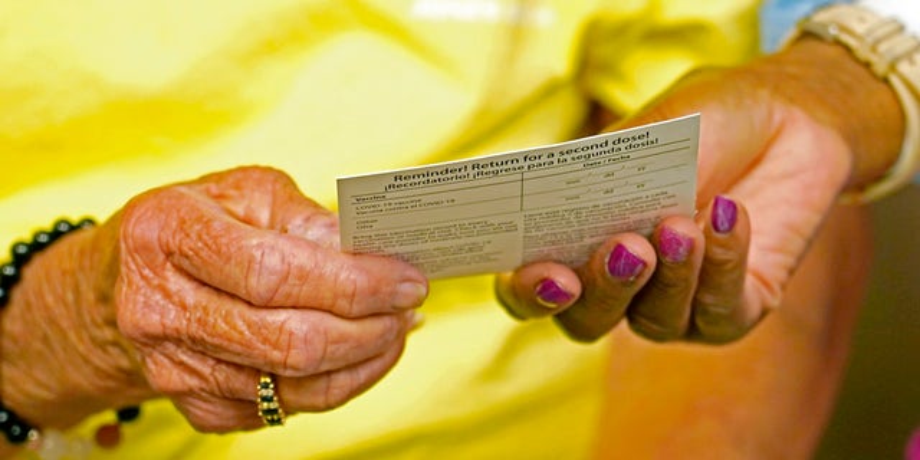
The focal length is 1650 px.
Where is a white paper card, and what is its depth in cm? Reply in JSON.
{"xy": [522, 201], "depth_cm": 45.5}
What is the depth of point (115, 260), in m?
0.474
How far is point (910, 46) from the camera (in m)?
0.592
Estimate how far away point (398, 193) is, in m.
0.440
